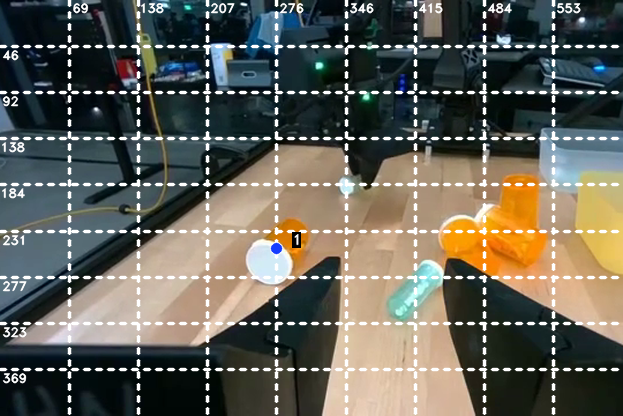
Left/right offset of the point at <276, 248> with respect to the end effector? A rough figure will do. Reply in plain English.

Something like 9 cm left.

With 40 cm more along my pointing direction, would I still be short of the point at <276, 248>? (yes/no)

no

